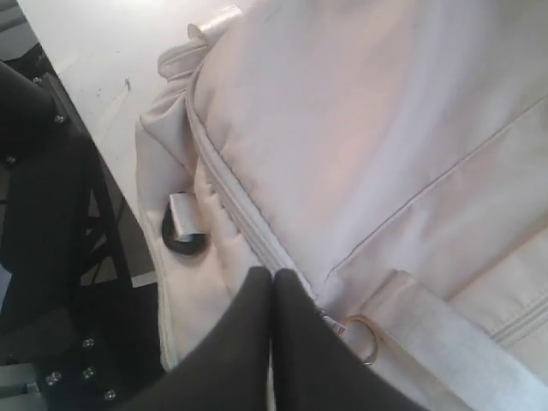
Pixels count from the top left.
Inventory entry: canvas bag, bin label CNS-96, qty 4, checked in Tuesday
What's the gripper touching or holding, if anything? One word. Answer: Zipper
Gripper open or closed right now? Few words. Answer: Closed, or nearly so
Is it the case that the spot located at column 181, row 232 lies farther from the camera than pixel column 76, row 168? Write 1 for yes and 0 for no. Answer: 0
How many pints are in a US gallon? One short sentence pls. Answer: There are 8 US pints in a US gallon.
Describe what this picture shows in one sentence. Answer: A dark gripper reaches down to a zipper with a ring pull on a pale fabric item, possibly a bag, lying on a light surface.
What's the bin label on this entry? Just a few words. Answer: CNS-96
